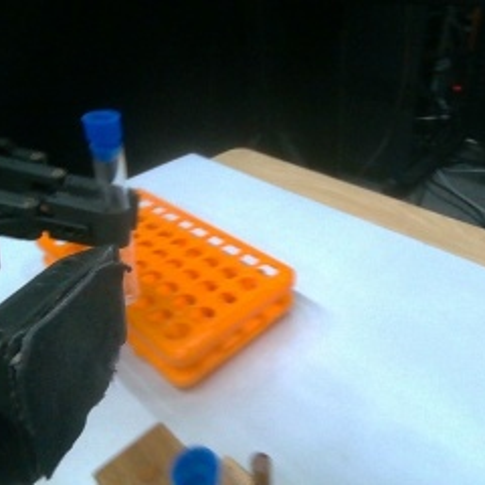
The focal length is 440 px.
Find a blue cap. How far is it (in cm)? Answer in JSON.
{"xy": [195, 463], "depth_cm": 14.9}
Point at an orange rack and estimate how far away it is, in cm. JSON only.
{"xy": [211, 287], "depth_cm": 35.3}
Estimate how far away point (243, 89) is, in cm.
166.1
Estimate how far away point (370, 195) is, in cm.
59.3
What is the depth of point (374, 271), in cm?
42.6
